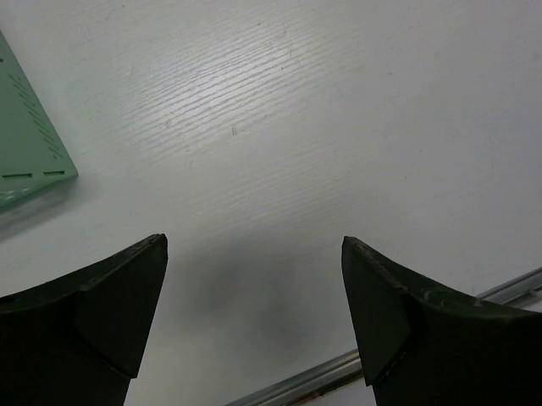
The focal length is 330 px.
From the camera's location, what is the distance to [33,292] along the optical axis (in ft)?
0.274

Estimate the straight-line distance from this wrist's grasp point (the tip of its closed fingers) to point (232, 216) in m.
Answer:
0.107

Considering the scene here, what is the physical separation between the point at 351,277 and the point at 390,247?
5.89 inches

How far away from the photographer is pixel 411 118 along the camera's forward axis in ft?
0.827

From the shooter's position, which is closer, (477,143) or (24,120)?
(24,120)

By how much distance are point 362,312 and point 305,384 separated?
195 millimetres

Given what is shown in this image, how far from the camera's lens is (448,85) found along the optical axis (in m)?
0.251

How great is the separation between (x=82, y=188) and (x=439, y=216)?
10.88 inches

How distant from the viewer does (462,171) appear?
0.260 metres

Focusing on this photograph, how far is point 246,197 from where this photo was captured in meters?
0.253

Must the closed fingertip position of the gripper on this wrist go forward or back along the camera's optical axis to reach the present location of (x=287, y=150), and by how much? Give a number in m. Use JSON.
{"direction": "forward", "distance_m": 0.100}

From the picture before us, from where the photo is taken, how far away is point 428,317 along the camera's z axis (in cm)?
6.9

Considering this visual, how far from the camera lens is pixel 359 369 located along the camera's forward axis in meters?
0.279

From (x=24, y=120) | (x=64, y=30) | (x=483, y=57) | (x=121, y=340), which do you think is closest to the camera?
(x=121, y=340)

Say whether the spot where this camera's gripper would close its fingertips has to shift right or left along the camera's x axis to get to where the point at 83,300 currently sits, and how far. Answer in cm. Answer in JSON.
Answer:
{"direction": "left", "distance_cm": 4.1}

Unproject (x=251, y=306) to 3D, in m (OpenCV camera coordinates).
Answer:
(-0.011, 0.080, 0.265)

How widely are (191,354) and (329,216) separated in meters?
0.156

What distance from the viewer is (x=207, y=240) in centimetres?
25.5

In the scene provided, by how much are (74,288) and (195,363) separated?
0.693ft

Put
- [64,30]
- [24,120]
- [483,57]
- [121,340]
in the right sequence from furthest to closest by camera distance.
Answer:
1. [483,57]
2. [64,30]
3. [24,120]
4. [121,340]

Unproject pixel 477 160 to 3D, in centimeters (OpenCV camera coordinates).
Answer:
(16.8, -3.6, 26.0)

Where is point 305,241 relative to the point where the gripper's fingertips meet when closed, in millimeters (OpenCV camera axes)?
(37, 11, 111)

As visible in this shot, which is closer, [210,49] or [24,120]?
[24,120]

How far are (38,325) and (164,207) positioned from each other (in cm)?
18.6

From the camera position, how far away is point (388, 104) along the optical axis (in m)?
0.250

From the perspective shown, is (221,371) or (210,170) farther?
(221,371)

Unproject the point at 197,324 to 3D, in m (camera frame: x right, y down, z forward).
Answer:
(-0.053, 0.094, 0.264)
